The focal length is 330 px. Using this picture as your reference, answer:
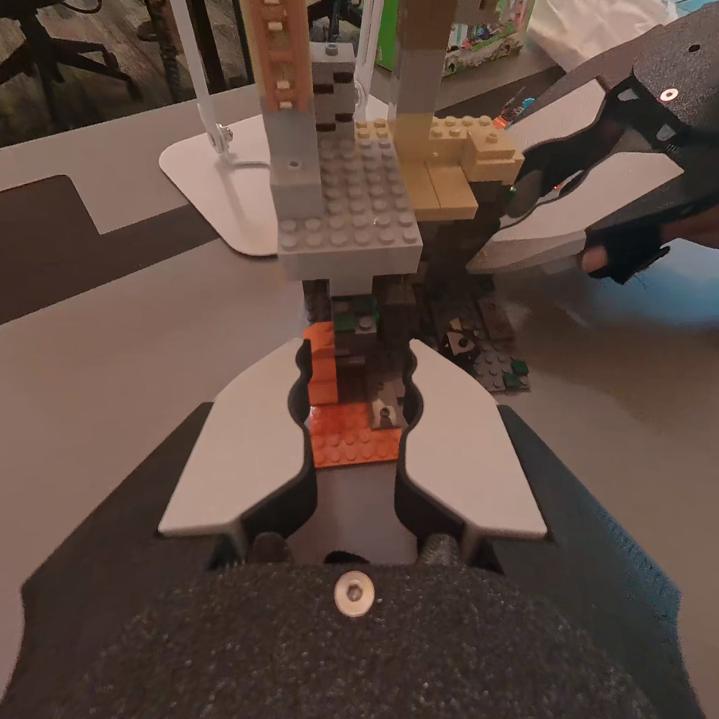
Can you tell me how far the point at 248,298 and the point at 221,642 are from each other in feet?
0.660

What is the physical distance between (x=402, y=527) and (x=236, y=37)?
286.7cm

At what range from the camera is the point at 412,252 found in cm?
11.5

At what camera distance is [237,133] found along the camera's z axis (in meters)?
0.305

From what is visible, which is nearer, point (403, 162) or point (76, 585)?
point (76, 585)

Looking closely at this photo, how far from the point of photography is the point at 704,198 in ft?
0.448

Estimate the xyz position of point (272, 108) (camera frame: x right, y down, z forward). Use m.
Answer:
(-0.025, -0.073, 0.098)

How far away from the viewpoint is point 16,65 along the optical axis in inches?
59.77

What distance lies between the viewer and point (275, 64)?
0.292 feet

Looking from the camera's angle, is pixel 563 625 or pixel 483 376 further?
pixel 483 376

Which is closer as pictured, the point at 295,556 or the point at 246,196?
the point at 295,556

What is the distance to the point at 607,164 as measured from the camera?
0.155 meters

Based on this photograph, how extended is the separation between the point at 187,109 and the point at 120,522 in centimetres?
40.5

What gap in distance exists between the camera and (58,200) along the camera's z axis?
25.9 cm

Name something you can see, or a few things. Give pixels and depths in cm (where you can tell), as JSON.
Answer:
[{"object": "grey table", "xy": [95, 377], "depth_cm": 18.8}, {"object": "orange base plate", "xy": [350, 441], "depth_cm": 17.1}, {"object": "green lego box", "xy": [490, 29]}, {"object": "grey studded platform", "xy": [350, 194], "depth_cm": 12.2}]

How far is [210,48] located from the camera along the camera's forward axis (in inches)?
55.25

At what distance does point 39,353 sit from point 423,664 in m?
0.251

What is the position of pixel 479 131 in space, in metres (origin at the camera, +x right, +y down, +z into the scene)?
(0.052, -0.098, 0.143)
